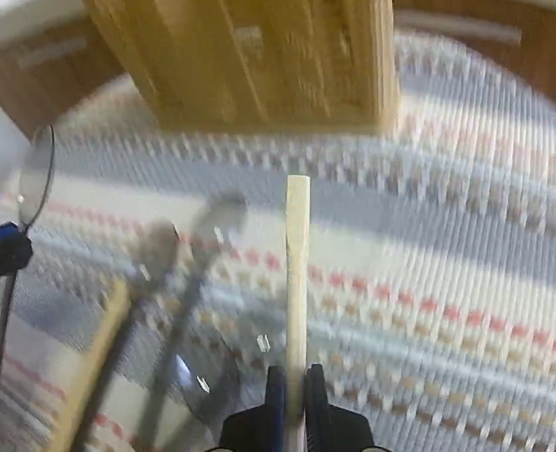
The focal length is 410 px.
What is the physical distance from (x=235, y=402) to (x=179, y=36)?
0.714 feet

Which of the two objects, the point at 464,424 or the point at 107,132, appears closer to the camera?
the point at 464,424

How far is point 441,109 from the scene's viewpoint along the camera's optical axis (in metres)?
0.27

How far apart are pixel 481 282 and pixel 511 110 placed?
0.15 meters

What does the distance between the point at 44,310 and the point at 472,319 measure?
291 mm

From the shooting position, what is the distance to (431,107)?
0.28 meters

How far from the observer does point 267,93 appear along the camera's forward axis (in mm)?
257

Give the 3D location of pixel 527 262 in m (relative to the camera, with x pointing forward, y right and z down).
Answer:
(0.200, 0.143, 0.017)

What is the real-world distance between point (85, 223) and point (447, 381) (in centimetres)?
28.0

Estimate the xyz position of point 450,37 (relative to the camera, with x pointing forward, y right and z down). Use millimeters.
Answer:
(332, 159, -185)

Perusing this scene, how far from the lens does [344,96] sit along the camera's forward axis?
24.7 cm

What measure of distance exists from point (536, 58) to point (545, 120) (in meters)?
0.12

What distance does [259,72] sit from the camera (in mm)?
243

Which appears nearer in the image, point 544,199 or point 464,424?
point 464,424

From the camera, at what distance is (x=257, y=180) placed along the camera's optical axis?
0.28 metres

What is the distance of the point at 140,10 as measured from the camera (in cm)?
21.4

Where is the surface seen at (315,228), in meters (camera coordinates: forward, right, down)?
(0.245, 0.022, 0.001)

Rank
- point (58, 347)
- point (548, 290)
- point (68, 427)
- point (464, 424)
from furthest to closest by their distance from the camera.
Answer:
point (58, 347), point (68, 427), point (548, 290), point (464, 424)

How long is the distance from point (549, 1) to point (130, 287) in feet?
1.32

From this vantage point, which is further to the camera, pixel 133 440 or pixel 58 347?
pixel 58 347

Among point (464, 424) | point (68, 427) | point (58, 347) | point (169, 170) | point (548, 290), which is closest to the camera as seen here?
point (464, 424)

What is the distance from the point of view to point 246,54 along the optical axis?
23.1 cm

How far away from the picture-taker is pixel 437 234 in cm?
22.3
